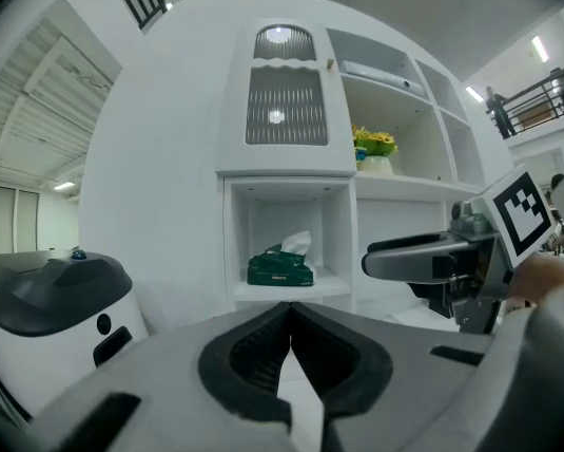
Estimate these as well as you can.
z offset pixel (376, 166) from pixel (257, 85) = 7.5 cm
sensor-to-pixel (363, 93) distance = 38.8 cm
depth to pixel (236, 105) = 30.6 cm
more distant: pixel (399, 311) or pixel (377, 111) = pixel (399, 311)
